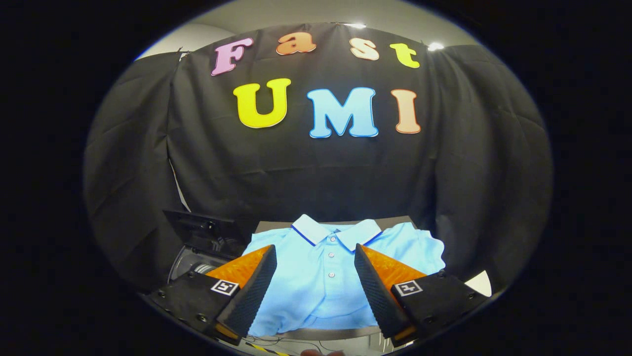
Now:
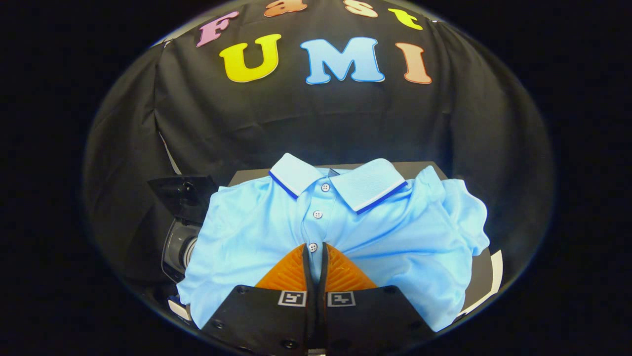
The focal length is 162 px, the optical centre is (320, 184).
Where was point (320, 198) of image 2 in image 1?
[330, 245]
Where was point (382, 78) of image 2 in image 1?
[376, 133]
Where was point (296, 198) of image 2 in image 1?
[314, 245]
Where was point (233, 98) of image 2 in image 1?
[243, 143]
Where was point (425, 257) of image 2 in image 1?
hidden
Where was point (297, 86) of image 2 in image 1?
[301, 138]
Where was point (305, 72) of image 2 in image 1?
[309, 124]
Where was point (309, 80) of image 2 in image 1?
[312, 133]
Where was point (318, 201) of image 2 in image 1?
[328, 247]
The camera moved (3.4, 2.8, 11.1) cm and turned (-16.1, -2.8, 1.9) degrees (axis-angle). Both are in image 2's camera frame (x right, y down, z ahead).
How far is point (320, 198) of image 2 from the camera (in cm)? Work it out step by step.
Same point in image 1: (330, 245)
Lens distortion: too large to triangulate
Depth by eye ≈ 19.0 cm
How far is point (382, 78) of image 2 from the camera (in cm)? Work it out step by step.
Same point in image 1: (376, 133)
Lens distortion: too large to triangulate
Depth by eye ≈ 55.3 cm
